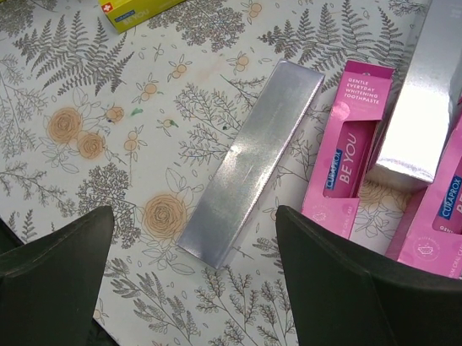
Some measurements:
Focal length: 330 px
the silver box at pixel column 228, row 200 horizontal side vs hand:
Right
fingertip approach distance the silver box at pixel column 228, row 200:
0.059 metres
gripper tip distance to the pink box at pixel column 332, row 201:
0.133 metres
